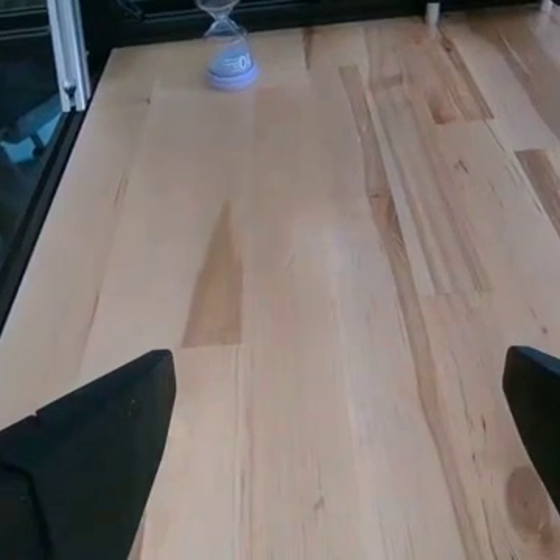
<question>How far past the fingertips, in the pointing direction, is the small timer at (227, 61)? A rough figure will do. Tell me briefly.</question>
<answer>Around 352mm to go.</answer>
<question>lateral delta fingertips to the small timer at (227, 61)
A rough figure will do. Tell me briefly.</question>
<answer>About 72mm left.</answer>
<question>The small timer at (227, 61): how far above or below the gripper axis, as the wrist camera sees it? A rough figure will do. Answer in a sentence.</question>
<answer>You need 79mm up.</answer>
